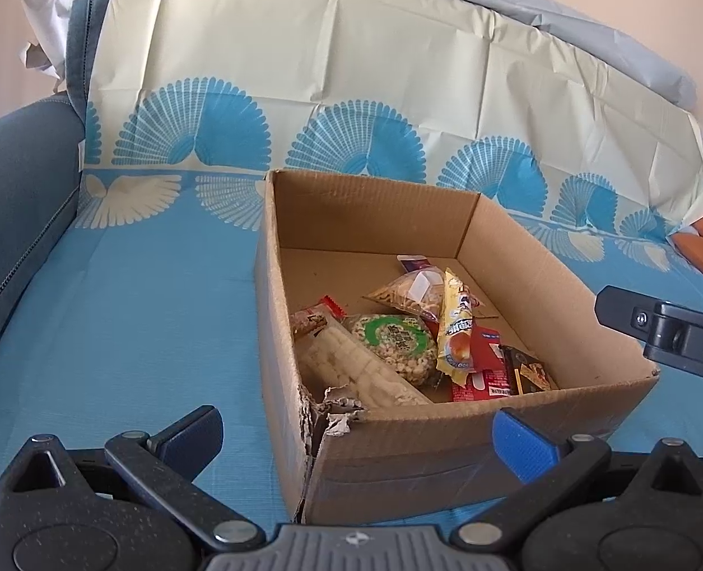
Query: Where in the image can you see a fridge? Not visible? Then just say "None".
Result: None
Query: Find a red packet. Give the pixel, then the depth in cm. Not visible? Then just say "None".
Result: 484,363, 36.1 cm
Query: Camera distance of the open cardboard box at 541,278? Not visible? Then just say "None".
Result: Roughly 41.4 cm
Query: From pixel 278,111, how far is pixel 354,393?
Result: Roughly 54.7 cm
